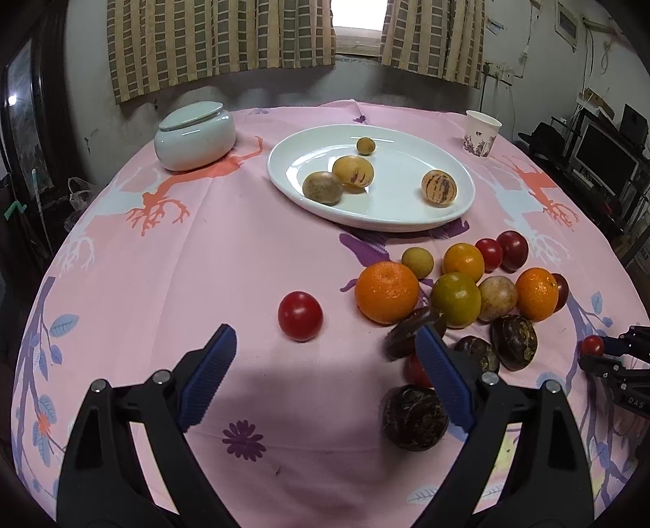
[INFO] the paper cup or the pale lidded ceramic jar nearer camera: pale lidded ceramic jar
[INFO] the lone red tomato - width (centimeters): 3.2
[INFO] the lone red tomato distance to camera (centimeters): 15.3
